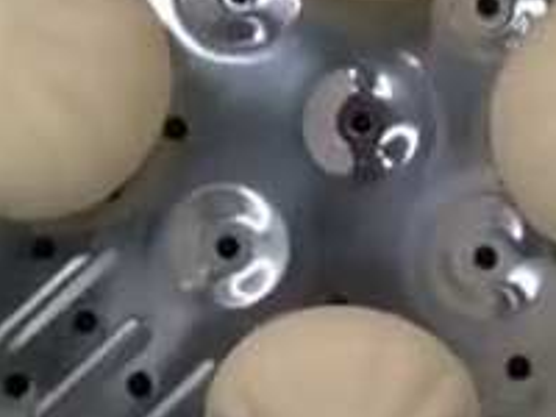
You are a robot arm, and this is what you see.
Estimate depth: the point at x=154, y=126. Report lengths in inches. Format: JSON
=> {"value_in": 9.7}
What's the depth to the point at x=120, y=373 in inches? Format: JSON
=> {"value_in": 10.1}
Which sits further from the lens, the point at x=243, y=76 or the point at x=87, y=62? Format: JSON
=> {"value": "point at x=243, y=76"}
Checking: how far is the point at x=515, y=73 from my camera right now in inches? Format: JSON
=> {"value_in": 9.4}
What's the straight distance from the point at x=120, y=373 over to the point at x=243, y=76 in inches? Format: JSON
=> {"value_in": 3.6}
